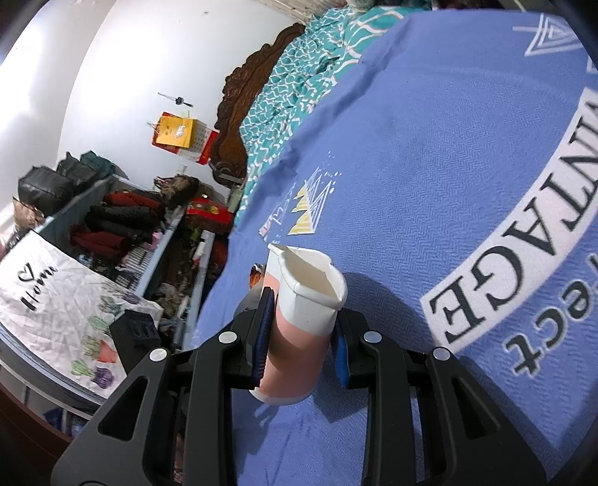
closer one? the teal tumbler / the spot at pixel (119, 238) Can't see any teal tumbler
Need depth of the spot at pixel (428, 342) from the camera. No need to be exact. Approx. 3 inches
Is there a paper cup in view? Yes
